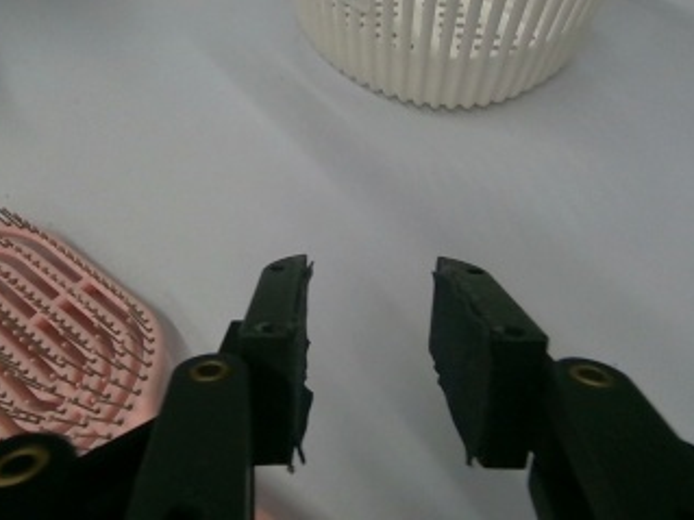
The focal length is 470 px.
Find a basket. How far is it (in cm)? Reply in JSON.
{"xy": [451, 53], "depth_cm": 18.8}
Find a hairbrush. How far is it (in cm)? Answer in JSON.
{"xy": [14, 349], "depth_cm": 16.3}
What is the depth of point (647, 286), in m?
0.169
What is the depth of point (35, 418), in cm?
15.1
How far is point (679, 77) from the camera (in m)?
0.214
